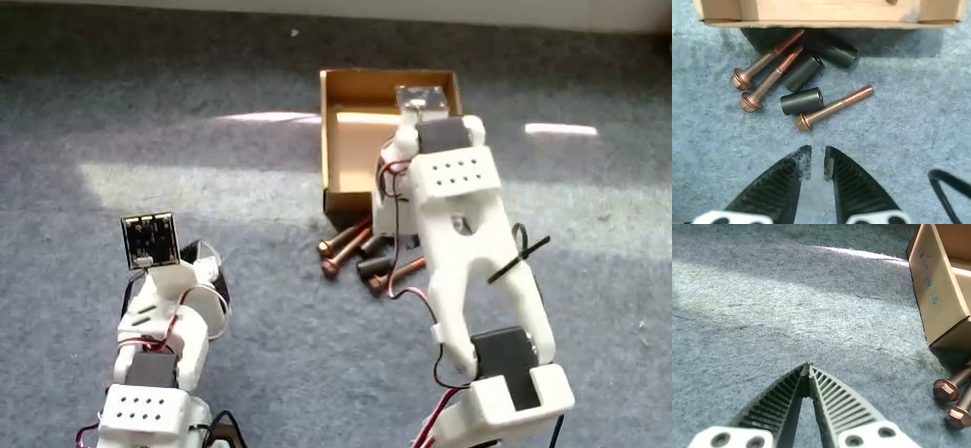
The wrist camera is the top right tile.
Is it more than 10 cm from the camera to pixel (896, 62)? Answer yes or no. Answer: Yes.
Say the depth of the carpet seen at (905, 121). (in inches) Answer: 7.9 in.
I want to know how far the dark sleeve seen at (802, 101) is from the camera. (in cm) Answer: 17.7 cm.
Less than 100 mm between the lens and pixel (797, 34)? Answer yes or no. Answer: No.
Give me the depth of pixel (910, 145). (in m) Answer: 0.210 m.
